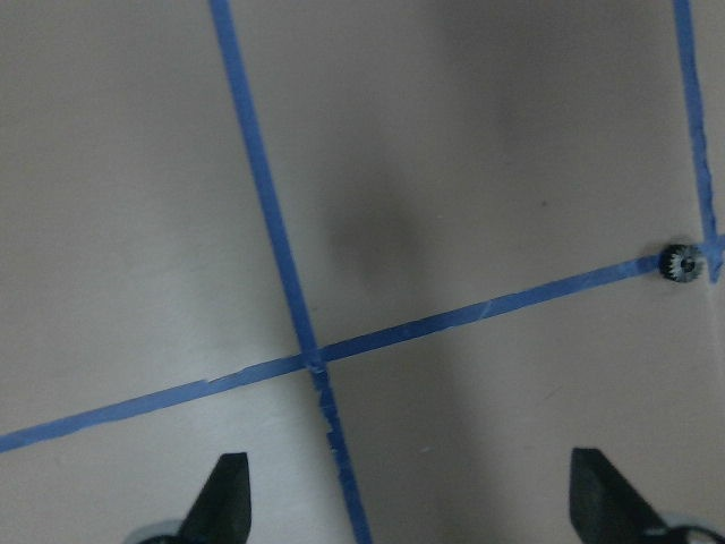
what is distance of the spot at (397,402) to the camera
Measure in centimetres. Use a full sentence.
The z-distance from the camera to the spot at (397,402) is 30.4 cm.
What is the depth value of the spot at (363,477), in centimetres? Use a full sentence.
The camera sees the spot at (363,477) at a depth of 31.0 cm.
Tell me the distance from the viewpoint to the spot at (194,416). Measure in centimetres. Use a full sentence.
From where the picture was taken, the spot at (194,416) is about 30.0 cm away.
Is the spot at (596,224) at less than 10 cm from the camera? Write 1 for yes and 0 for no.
0
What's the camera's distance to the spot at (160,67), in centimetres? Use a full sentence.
The spot at (160,67) lies at roughly 27.3 cm from the camera.
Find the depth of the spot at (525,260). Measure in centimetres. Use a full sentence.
The distance between the lens and the spot at (525,260) is 29.6 cm.
